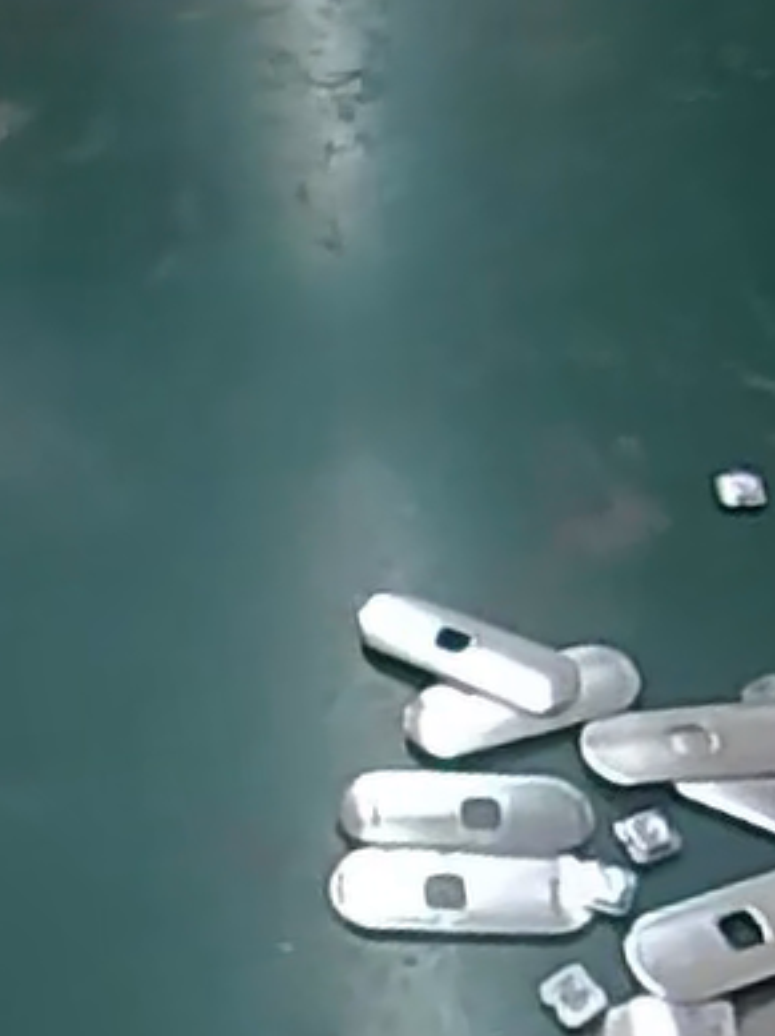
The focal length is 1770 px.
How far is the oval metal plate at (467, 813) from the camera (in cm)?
35.9
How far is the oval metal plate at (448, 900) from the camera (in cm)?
34.5
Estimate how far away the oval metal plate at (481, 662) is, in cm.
39.2
